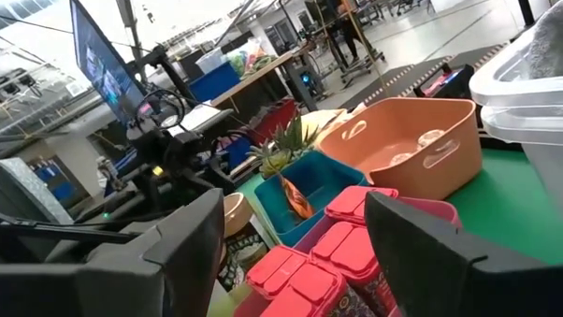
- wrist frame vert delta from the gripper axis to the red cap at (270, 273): Down by 123mm.
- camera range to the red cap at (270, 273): 245mm.
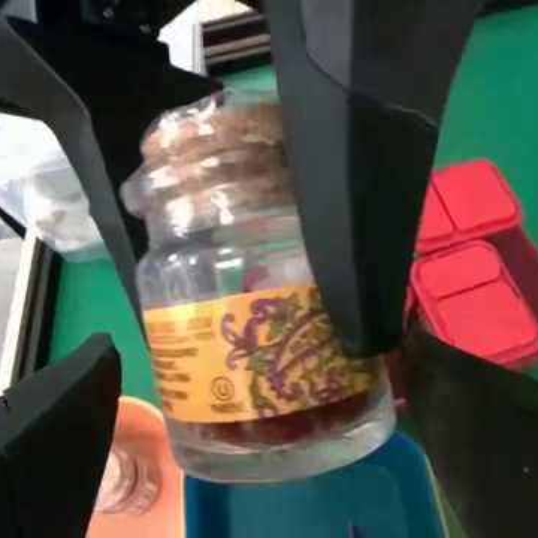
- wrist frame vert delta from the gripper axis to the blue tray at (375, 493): Down by 179mm.
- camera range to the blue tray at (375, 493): 305mm.
